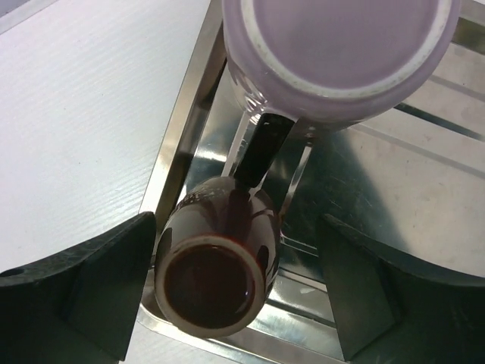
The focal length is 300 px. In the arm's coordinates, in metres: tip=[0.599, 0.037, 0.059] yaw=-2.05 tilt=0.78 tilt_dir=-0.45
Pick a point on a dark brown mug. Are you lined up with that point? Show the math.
Dark brown mug: pixel (216, 263)
Going straight down, the gripper lands at: (235, 218)
Gap right in the picture ≈ -0.005 m
Gap up in the picture ≈ -0.009 m
Picture right, in the arm's axes = (cos(yaw), sin(yaw)) = (cos(-2.05), sin(-2.05)) = (-0.461, -0.887)
Picture up, in the arm's axes = (-sin(yaw), cos(yaw)) = (0.887, -0.461)
Move = gap right × picture right + gap up × picture up = -0.005 × (-0.461, -0.887) + (-0.009) × (0.887, -0.461) = (-0.006, 0.009) m
New position = tip + move = (0.599, 0.037) + (-0.006, 0.009) = (0.593, 0.046) m
Length of the move = √((-0.006)² + 0.009²) = 0.011 m
Lined up (within 0.02 m)? 0.011 < 0.02, so yes
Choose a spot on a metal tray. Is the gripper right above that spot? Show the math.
Metal tray: pixel (399, 174)
Going straight down, the gripper lands at: (235, 218)
Gap right in the picture ≈ 0.104 m
Gap up in the picture ≈ 0.019 m
Picture right, in the arm's axes = (cos(yaw), sin(yaw)) = (cos(-2.05), sin(-2.05)) = (-0.461, -0.887)
Picture up, in the arm's axes = (-sin(yaw), cos(yaw)) = (0.887, -0.461)
Move = gap right × picture right + gap up × picture up = 0.104 × (-0.461, -0.887) + 0.019 × (0.887, -0.461) = (-0.031, -0.101) m
New position = tip + move = (0.599, 0.037) + (-0.031, -0.101) = (0.568, -0.064) m
Length of the move = √((-0.031)² + (-0.101)²) = 0.106 m
Lined up (within 0.02 m)? 0.106 ≥ 0.02, so no
